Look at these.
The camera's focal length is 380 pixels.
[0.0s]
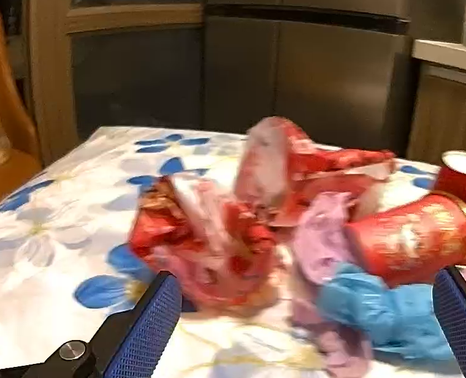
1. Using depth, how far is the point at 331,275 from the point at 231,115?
109.6 centimeters.
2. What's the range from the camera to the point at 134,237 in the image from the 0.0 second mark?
21.3 centimeters.
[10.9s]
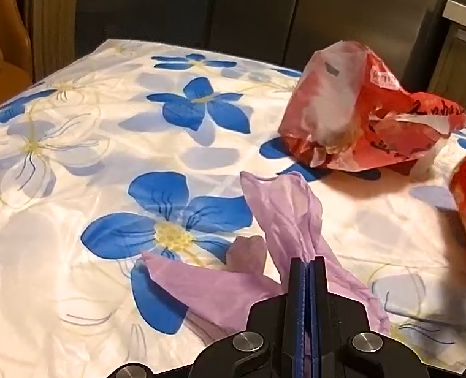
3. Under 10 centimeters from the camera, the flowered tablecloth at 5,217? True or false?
False.
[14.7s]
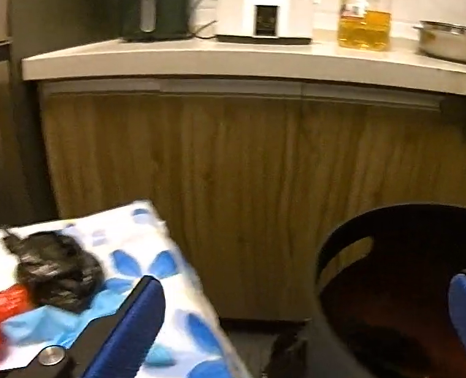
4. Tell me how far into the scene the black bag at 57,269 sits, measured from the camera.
27.7 centimeters.
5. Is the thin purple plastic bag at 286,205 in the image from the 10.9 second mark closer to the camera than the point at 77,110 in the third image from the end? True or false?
True.
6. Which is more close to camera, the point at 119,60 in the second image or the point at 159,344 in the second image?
The point at 159,344 in the second image.
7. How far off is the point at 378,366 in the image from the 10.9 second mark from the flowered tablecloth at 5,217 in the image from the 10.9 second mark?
19.2 centimeters.
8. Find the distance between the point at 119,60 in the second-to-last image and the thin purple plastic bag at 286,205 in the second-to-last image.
35.6 centimeters.
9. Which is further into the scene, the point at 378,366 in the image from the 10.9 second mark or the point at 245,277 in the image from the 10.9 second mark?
The point at 245,277 in the image from the 10.9 second mark.
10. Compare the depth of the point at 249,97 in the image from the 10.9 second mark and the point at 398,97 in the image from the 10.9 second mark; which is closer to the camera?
The point at 398,97 in the image from the 10.9 second mark.
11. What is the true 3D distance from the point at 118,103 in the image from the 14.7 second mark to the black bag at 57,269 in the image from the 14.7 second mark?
55.8 centimeters.
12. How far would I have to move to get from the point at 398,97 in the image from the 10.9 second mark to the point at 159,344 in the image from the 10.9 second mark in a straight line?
19.7 centimeters.
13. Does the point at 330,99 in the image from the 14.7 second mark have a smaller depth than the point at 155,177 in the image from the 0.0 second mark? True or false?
False.
